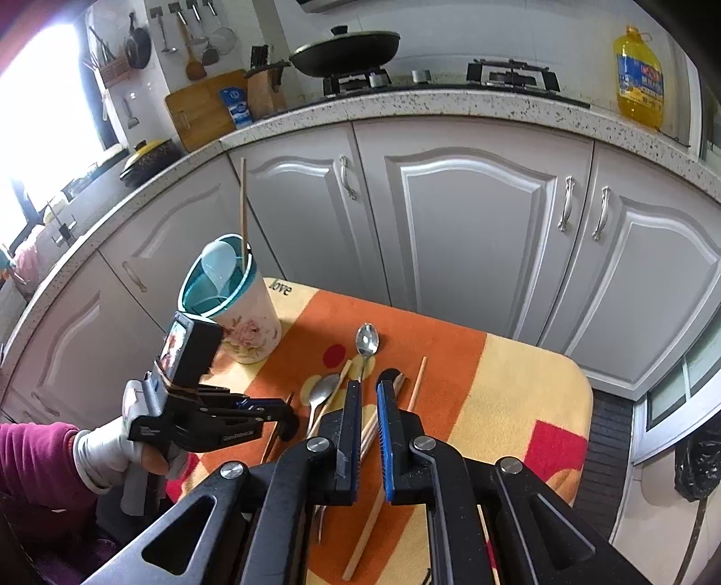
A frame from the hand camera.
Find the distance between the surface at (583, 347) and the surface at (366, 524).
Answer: 67.0 centimetres
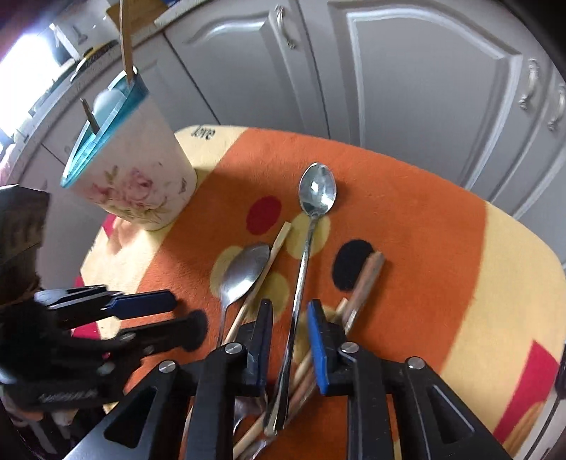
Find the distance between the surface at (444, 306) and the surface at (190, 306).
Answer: 18.7 centimetres
